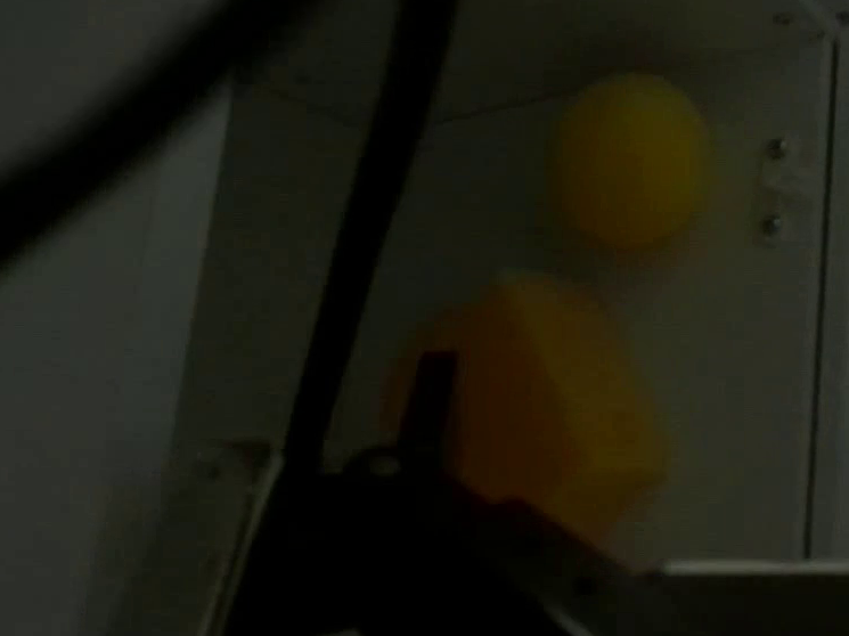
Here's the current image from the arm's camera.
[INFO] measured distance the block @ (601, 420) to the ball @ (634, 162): 101 mm
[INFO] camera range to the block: 319 mm
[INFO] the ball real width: 67 mm
